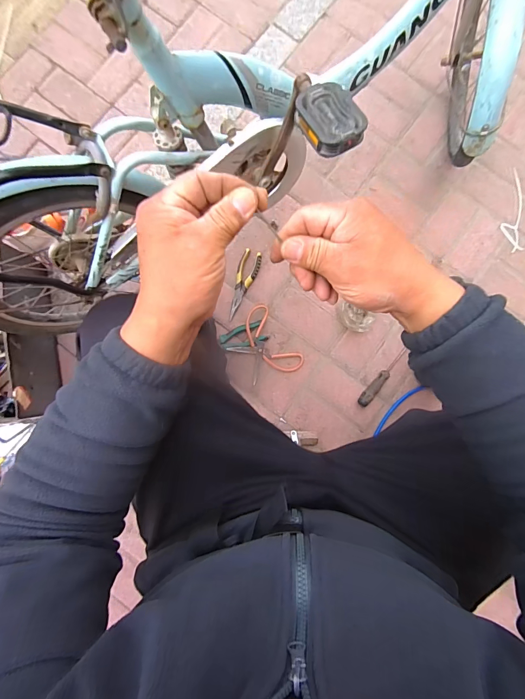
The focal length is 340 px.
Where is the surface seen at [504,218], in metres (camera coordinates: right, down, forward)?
(0.657, -0.356, 0.915)

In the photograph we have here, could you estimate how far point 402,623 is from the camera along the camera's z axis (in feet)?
0.74

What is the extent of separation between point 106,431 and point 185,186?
0.651ft

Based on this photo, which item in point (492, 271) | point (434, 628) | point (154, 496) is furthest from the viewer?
point (492, 271)

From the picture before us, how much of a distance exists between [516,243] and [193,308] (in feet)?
3.33

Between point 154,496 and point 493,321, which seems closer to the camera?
point 493,321

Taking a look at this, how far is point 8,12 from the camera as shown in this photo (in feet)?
3.01

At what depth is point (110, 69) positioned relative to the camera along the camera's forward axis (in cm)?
92.8

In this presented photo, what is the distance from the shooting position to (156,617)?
221mm

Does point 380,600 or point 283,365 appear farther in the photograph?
point 283,365

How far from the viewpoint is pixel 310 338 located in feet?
2.94

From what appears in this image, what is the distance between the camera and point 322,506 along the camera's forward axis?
15.49 inches

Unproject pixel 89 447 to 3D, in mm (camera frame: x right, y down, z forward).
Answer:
(-138, 78, 269)

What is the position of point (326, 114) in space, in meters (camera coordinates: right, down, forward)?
(0.084, -0.309, 0.442)

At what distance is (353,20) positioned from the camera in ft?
3.13

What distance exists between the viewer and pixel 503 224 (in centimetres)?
91.1

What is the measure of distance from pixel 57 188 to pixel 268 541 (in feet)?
1.79

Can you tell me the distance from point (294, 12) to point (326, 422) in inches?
44.47

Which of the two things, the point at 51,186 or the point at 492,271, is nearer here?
the point at 51,186

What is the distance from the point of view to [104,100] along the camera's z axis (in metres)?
0.93

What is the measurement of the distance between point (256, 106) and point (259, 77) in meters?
0.04

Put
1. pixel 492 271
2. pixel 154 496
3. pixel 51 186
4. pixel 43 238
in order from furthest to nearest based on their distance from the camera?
1. pixel 492 271
2. pixel 43 238
3. pixel 51 186
4. pixel 154 496

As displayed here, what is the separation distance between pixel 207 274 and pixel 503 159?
1.08 meters
